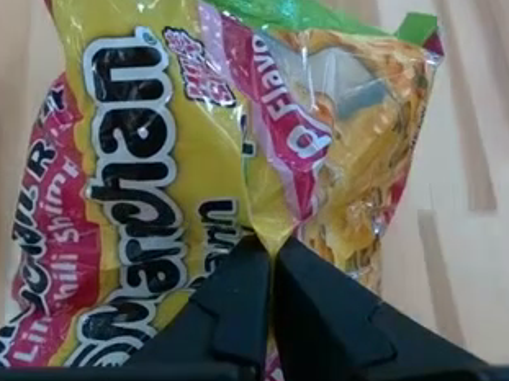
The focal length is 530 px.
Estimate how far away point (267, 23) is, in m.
0.119
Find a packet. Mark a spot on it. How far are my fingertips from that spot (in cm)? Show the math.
Where the fingertips would meet: pixel (268, 261), depth ≈ 11.0 cm
Packet: pixel (226, 125), depth ≈ 9.2 cm
Ahead = object depth − fingertip depth = 9.2 − 11.0 = -1.8 cm
Right of the fingertips ≈ -0.9 cm
Down from the fingertips ≈ -2.7 cm
Distance = √(ahead² + right² + down²) = √((-1.8)² + (-0.9)² + (-2.7)²) = 3.4 cm
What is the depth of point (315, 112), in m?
0.114
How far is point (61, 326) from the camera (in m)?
0.112
